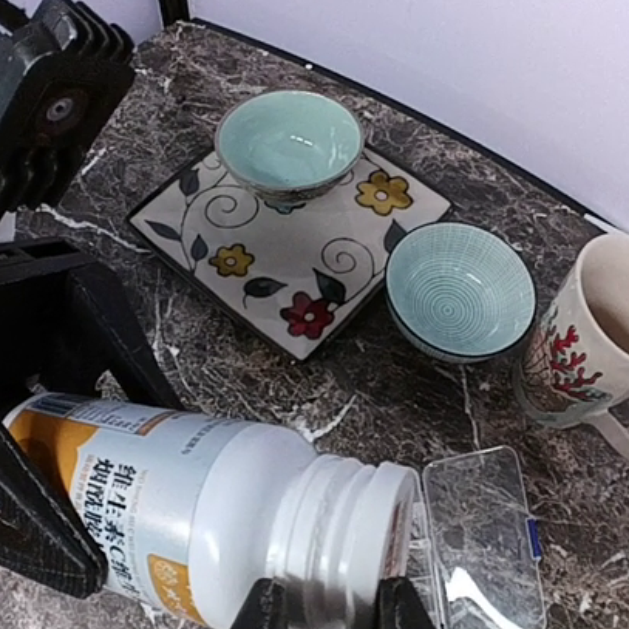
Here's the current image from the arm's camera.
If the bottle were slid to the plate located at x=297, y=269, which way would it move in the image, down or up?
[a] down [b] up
[b] up
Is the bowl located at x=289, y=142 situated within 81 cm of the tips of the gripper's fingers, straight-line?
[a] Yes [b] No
[a] Yes
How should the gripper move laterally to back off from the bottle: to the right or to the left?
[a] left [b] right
[b] right
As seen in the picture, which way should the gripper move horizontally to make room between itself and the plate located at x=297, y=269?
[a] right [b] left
[a] right
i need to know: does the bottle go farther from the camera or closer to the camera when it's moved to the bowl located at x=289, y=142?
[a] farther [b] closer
[a] farther
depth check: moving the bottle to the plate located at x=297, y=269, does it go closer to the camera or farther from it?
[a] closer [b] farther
[b] farther
